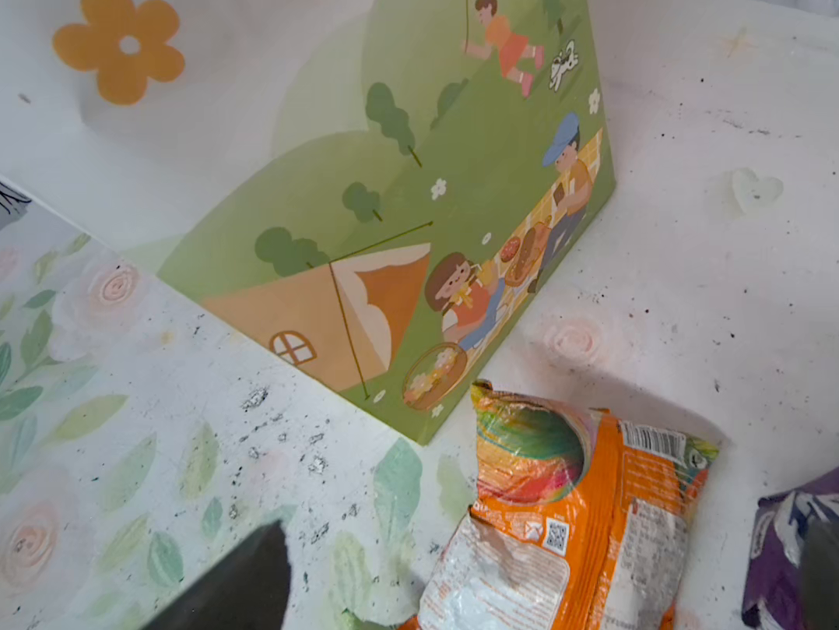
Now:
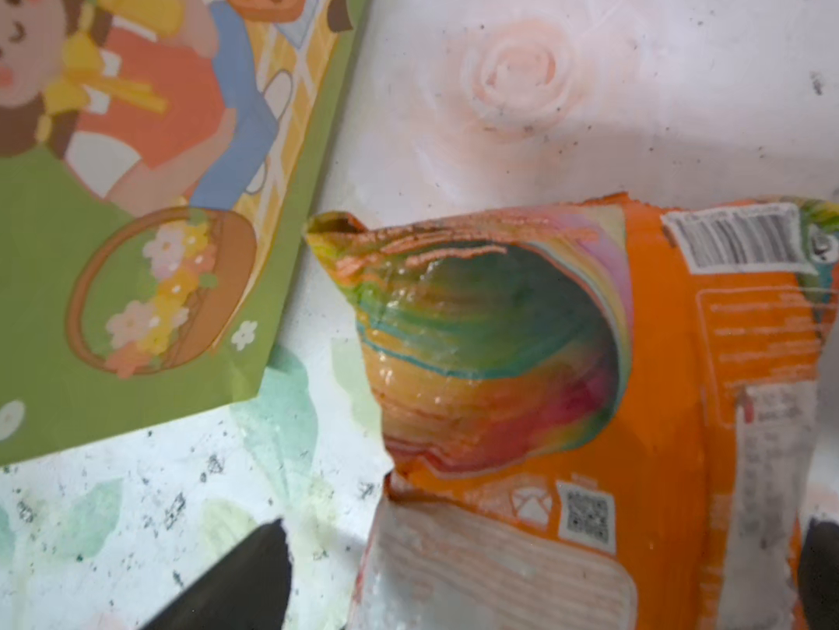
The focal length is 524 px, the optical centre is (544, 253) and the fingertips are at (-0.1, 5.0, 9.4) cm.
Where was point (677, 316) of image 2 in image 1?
[612, 458]
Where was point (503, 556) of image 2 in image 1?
[514, 550]
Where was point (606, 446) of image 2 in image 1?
[570, 502]
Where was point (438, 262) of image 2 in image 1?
[522, 408]
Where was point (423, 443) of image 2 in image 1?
[495, 486]
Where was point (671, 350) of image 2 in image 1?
[605, 470]
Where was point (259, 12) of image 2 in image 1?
[509, 282]
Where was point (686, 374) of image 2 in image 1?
[610, 483]
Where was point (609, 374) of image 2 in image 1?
[577, 471]
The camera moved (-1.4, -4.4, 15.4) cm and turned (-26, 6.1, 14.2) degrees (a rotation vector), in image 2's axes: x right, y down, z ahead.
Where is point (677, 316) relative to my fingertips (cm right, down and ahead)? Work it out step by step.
In image 1: (612, 458)
Lens distortion: small, but non-square pixels can throw off triangulation
Depth by eye ≈ 10.1 cm
Right of the camera = (x - centre x) * depth / focal length = (677 - 544) * 10.1 / 524 = 2.6 cm
Down from the camera = (y - centre y) * depth / focal length = (316 - 253) * 10.1 / 524 = 1.2 cm
From the fingertips = (right, down, depth) - fingertips = (2.6, 1.2, 10.1) - (-0.1, 5.0, 9.4) = (2.7, -3.8, 0.7) cm
Between the fingers? no
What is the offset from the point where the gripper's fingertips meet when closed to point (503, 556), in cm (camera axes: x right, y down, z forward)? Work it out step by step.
In image 1: (514, 550)
Lens distortion: small
Corrected for the turn = (514, 550) rotated by (26, -6.1, -14.2) degrees = (502, 293)
Shift in y = 293 - 556 = -263 px
Pixels from centre = 293 - 253 = 40 px
Depth = (focal length * move down - pixels from centre * move ahead) / shift = (524 * (-4.4) - 40 * 15.4) / (-263) = (-2305.6 - 616) / (-263) = -2921.6 / (-263) = 11.1 cm
Right of the camera ≈ -0.9 cm
Down from the camera ≈ 6.0 cm
From the fingertips = (right, down, depth) - fingertips = (-0.9, 6.0, 11.1) - (-0.1, 5.0, 9.4) = (-0.8, 1.0, 1.7) cm
Between the fingers? maybe
